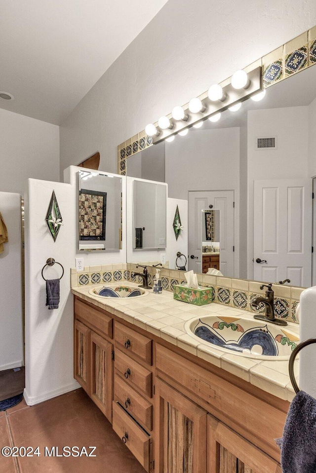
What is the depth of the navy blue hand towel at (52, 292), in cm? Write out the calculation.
Edge pixels: (52, 279), (52, 309)
True span ≈ 23.5 cm
Span in pixels = 309 − 279 = 30 px
Focal length ≈ 260 px
Distance from the camera = focal length × true span / span in pixels = 260 × 23.5 / 30 = 203.7 cm
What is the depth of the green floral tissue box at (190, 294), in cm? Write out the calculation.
Edge pixels: (173, 293), (213, 297)
True span ≈ 24.4 cm
Span in pixels = √((213 − 173)² + (297 − 293)²) = 40 px
Distance from the camera = focal length × true span / span in pixels = 260 × 24.4 / 40 = 158.6 cm
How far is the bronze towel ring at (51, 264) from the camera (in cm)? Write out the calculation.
Edge pixels: (47, 258), (47, 280)
True span ≈ 16.7 cm
Span in pixels = 280 − 258 = 22 px
Distance from the camera = focal length × true span / span in pixels = 260 × 16.7 / 22 = 197.4 cm
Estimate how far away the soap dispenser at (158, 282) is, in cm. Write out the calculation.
Edge pixels: (157, 269), (157, 293)
True span ≈ 18.0 cm
Span in pixels = 293 − 269 = 24 px
Distance from the camera = focal length × true span / span in pixels = 260 × 18.0 / 24 = 195.0 cm
